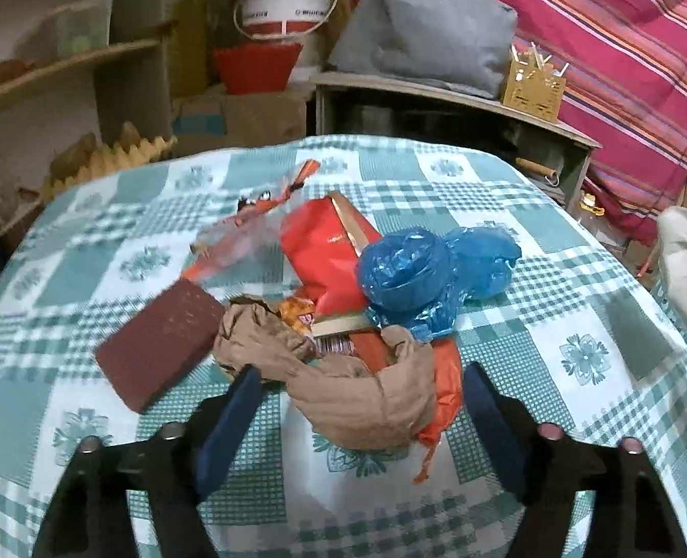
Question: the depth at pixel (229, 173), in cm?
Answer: Approximately 34.0 centimetres.

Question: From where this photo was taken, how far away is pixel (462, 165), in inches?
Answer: It's 15.7 inches away.

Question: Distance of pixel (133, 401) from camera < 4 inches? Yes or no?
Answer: No.

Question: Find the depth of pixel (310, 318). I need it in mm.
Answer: 164 millimetres, roughly.

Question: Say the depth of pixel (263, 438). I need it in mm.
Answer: 133 millimetres from the camera.

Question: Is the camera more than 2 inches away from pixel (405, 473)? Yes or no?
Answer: Yes.

